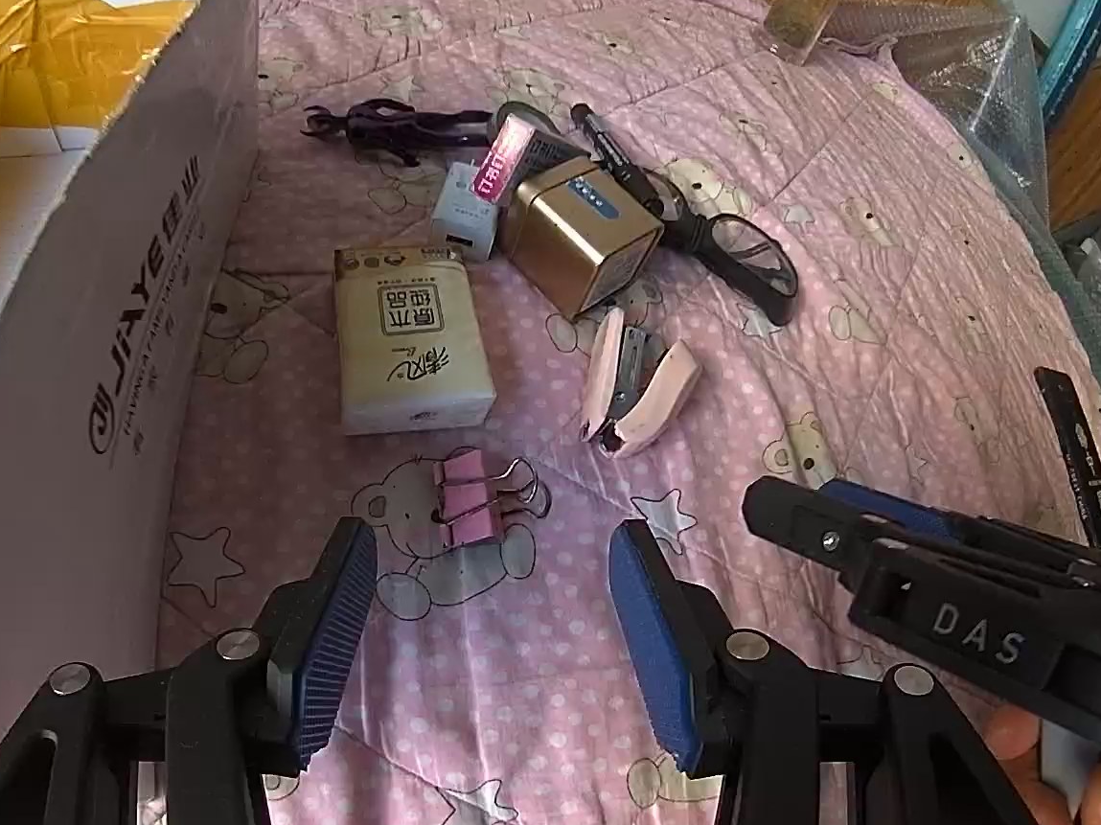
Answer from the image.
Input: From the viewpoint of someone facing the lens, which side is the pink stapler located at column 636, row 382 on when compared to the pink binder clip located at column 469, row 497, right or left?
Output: left
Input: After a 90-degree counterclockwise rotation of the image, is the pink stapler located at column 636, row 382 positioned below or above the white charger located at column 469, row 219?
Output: above
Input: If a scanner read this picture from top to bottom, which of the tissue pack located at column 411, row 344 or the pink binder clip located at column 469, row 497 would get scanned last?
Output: the pink binder clip
